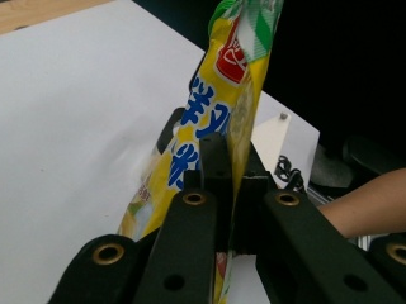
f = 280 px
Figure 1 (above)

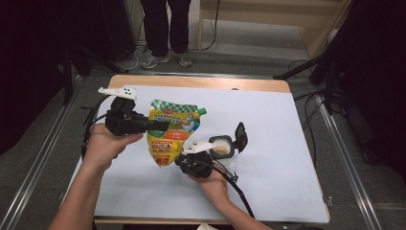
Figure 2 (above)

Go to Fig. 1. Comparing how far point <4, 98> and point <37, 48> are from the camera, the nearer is point <4, 98>.
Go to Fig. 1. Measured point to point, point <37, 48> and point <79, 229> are 28 cm apart.
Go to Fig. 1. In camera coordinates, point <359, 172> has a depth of 46 cm.
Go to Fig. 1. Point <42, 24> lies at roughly 43 cm from the camera.
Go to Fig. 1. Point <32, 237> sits 25 cm from the camera.
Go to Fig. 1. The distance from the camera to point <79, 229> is 27 cm.
